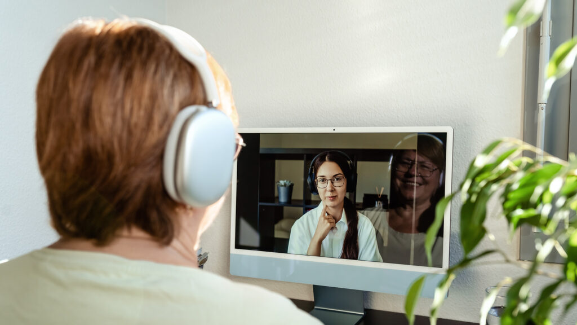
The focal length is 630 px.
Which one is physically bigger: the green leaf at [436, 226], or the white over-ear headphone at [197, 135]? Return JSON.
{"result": "white over-ear headphone"}
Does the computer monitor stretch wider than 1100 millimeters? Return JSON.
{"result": false}
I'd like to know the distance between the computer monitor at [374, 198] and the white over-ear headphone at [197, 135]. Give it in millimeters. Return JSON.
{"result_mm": 778}
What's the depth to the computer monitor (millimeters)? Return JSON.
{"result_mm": 1451}
